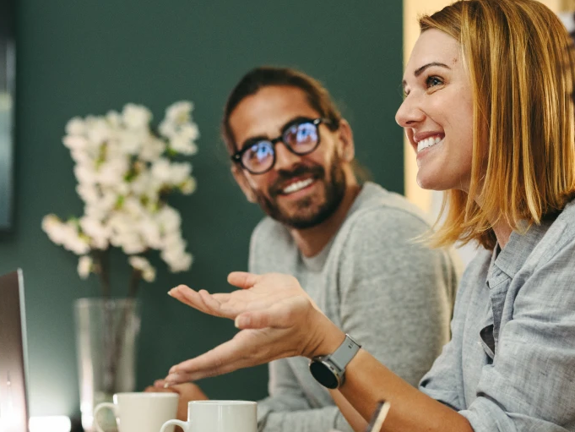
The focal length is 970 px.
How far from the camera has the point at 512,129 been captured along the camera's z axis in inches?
55.2

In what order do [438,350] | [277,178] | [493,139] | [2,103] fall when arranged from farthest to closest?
[2,103] → [277,178] → [438,350] → [493,139]

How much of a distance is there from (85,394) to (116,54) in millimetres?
1027

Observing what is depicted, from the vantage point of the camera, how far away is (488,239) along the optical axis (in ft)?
5.15

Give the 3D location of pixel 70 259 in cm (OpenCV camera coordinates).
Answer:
(-64, 13, 284)

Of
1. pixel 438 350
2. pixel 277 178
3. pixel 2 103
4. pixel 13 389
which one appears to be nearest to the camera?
pixel 13 389

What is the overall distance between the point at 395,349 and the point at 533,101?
652mm

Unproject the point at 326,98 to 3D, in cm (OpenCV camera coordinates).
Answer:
(9, -29, 236)

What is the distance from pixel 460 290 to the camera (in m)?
1.64

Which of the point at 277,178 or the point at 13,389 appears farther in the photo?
the point at 277,178

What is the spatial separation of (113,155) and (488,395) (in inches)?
63.9

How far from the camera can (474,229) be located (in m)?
1.51

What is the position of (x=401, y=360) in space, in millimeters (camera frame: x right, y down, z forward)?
(217, 276, 1870)

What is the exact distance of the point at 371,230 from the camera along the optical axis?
200cm

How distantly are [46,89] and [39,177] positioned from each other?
27cm

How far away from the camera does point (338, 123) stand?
234 cm

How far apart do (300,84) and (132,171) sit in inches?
24.3

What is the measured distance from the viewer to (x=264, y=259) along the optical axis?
2443mm

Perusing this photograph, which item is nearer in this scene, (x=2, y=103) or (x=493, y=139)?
(x=493, y=139)

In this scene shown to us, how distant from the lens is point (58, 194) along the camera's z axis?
2844 mm

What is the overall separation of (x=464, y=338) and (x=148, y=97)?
1651 mm

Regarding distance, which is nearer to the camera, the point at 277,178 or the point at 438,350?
the point at 438,350

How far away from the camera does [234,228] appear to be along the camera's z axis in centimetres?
296
